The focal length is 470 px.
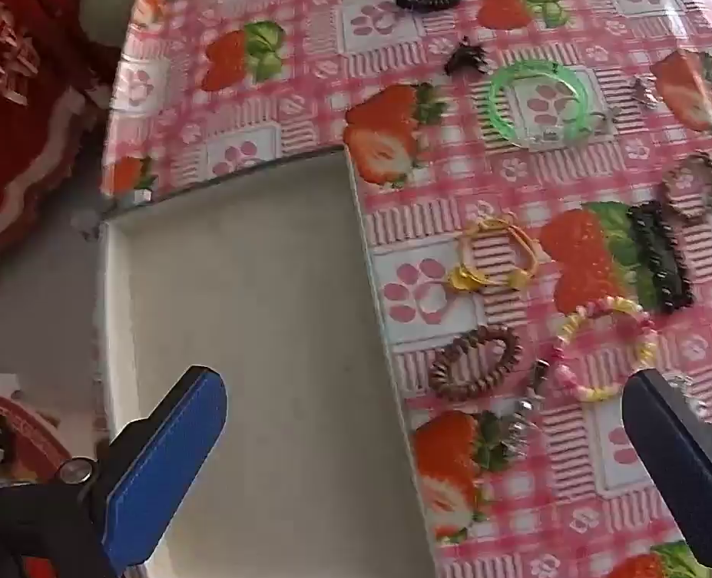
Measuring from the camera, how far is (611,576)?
0.780 ft

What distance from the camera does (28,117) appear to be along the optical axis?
80.2cm

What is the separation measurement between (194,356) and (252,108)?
0.675 ft

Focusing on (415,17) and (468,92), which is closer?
(468,92)

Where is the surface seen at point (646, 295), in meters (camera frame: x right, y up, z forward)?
(0.190, -0.008, 0.271)

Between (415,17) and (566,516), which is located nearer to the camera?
(566,516)

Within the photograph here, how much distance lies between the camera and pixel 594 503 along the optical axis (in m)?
0.254

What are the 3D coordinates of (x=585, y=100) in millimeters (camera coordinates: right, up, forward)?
(173, 141, 308)

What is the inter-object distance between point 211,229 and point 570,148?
0.273 metres

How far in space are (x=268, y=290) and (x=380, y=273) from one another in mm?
79

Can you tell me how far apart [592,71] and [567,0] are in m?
0.086

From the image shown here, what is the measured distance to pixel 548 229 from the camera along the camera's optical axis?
0.973 feet

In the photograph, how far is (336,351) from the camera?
12.15 inches

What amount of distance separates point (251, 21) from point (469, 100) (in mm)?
235

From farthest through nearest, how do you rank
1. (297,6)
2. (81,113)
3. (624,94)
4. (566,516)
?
(81,113)
(297,6)
(624,94)
(566,516)

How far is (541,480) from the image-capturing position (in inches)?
10.48

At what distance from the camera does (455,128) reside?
12.86 inches

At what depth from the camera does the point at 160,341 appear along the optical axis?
341 mm

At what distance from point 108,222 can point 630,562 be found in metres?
0.452

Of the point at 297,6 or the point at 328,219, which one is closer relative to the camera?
the point at 328,219

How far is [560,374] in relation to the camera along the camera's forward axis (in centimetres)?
27.4

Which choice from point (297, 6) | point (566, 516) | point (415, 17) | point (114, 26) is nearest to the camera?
point (566, 516)

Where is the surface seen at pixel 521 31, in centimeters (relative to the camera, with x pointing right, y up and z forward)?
(13.4, 21.3, 33.4)
